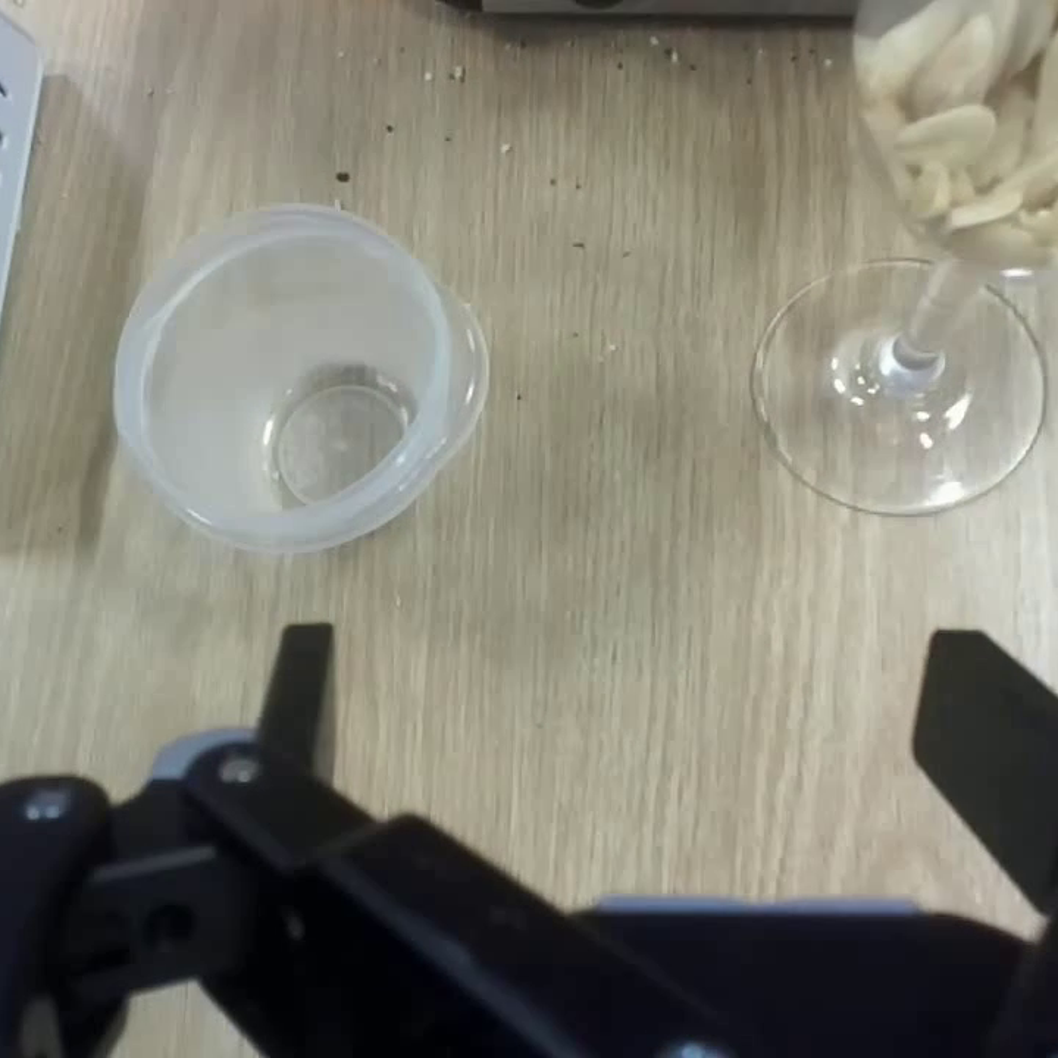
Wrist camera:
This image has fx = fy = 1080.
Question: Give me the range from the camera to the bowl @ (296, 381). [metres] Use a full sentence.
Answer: The distance between the lens and the bowl @ (296, 381) is 0.338m.

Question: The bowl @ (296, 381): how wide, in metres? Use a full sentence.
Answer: To fit around the bowl @ (296, 381), the fingers should spread 0.096m.

